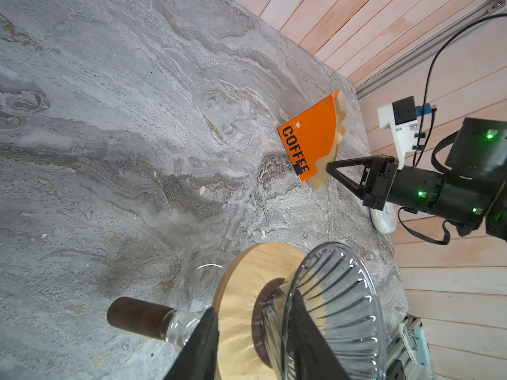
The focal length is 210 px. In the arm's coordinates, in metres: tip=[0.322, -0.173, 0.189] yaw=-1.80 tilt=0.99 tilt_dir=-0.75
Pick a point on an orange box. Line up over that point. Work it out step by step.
Orange box: pixel (312, 133)
Where the gripper would land: (150, 296)
Gap right in the picture ≈ 0.219 m
Gap up in the picture ≈ 0.243 m
Picture right, in the arm's axes = (cos(yaw), sin(yaw)) = (cos(-1.80), sin(-1.80)) = (-0.227, -0.974)
Picture up, in the arm's axes = (-sin(yaw), cos(yaw)) = (0.974, -0.227)
Move = gap right × picture right + gap up × picture up = 0.219 × (-0.227, -0.974) + 0.243 × (0.974, -0.227) = (0.187, -0.268) m
New position = tip + move = (0.322, -0.173) + (0.187, -0.268) = (0.509, -0.441) m
Distance to move = √(0.187² + (-0.268)²) = 0.327 m
Lined up already (within 0.02 m)? 0.327 ≥ 0.02, so no
